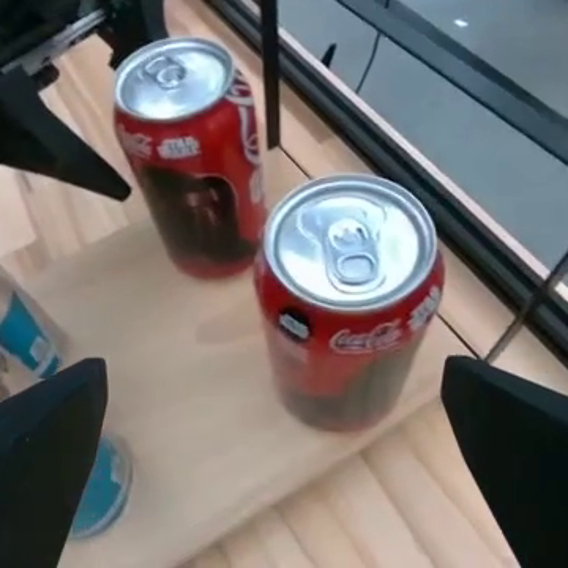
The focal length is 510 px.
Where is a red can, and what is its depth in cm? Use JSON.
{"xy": [351, 262], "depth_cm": 16.2}
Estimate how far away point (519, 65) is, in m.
1.614
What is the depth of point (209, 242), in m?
0.271
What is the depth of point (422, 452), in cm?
28.6
